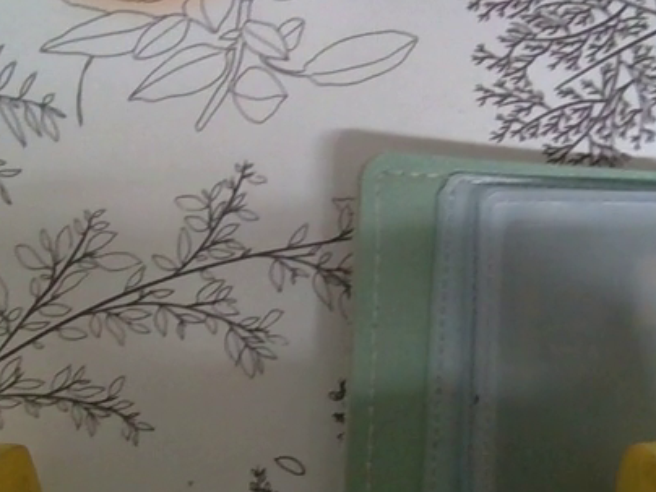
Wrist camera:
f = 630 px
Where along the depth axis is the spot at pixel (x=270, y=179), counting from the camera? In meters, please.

0.108

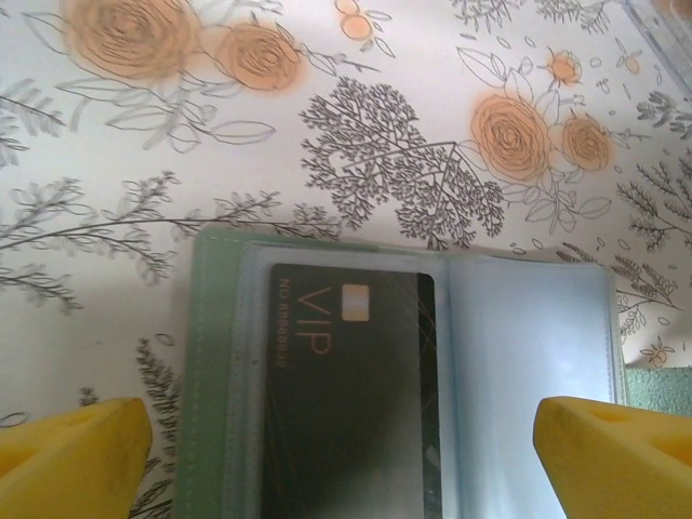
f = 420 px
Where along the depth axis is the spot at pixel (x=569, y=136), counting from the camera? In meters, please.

0.189

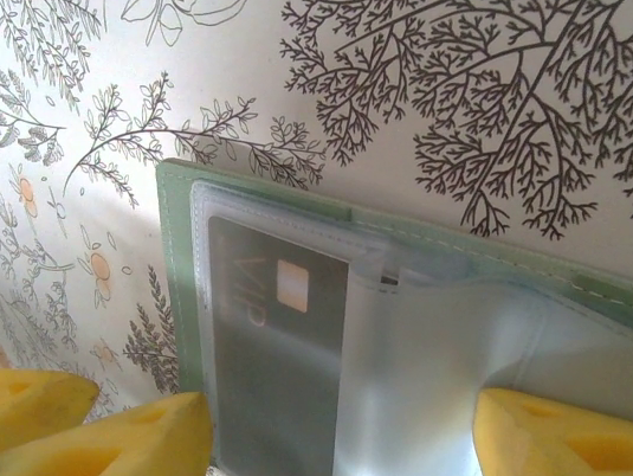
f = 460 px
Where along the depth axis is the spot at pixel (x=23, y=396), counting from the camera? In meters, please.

0.129

